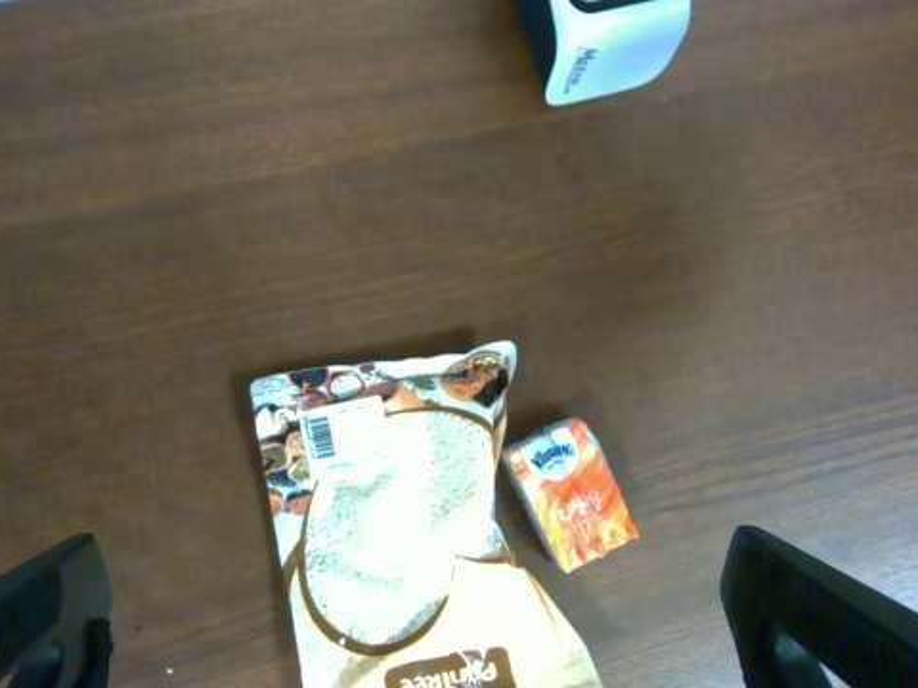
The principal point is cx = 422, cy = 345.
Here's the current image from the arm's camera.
where is the barcode label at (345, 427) relative to the camera? answer as x, y, z in inches, using x forward, y left, z up. Answer: (14.1, 1.7, -1.8)
Express the orange-and-white packet's location in a fingertip-centered frame whose axes match the camera (x forward, y left, z up). Units: inches. Answer: (10.1, -3.1, -1.3)
